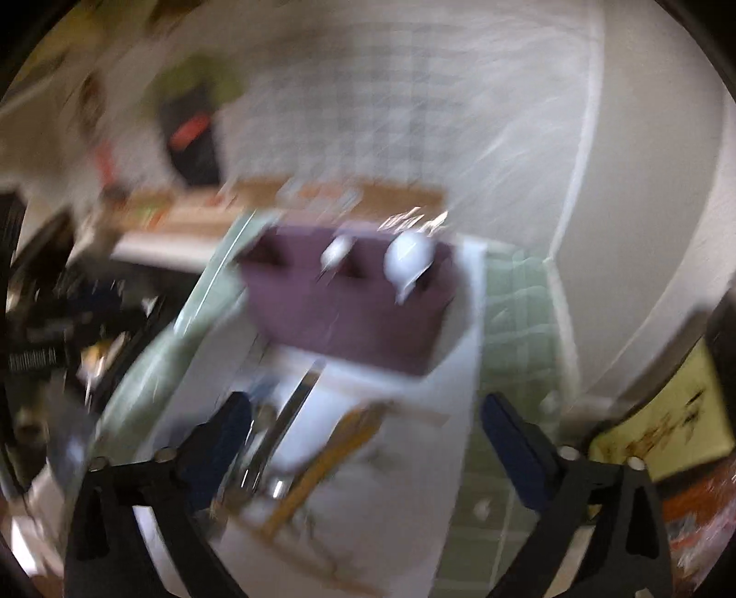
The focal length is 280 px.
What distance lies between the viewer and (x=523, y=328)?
25.4 centimetres

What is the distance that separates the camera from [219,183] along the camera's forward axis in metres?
0.374

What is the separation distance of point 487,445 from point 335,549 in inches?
6.07

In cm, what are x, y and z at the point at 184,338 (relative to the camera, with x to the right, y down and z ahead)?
(-22.6, 3.2, 29.8)

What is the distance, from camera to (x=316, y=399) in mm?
254

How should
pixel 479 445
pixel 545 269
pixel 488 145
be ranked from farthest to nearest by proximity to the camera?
pixel 545 269 > pixel 488 145 > pixel 479 445

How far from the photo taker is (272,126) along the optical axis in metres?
0.288

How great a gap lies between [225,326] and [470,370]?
0.922ft

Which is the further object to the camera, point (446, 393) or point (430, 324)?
point (446, 393)

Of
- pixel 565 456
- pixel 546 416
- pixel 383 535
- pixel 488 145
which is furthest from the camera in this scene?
pixel 488 145

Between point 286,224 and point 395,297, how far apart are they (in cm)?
15.2

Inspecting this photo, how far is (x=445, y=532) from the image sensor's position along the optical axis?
0.543 feet

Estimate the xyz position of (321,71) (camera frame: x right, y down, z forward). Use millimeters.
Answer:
(-50, -265, 224)

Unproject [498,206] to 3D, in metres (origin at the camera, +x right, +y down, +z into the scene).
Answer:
(0.152, -0.123, 0.287)

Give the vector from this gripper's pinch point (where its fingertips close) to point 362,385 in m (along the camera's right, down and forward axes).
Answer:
(-0.006, 0.033, 0.134)

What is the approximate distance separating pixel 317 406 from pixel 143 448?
0.202 metres

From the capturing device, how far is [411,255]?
23.9 cm

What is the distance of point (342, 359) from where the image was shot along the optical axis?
27.1 cm

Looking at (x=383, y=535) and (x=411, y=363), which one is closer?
(x=383, y=535)

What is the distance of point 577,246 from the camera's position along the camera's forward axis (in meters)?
0.232

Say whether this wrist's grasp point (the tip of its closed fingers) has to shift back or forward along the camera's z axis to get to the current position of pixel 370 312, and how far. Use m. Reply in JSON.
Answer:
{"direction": "forward", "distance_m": 0.082}

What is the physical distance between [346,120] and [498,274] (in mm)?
251

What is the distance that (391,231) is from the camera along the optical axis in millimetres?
255

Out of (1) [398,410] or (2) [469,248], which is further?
(2) [469,248]

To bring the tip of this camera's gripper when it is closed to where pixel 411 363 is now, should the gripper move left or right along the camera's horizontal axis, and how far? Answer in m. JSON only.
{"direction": "right", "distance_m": 0.038}

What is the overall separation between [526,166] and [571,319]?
6.63 inches

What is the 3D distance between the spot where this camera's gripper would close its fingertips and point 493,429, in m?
0.060
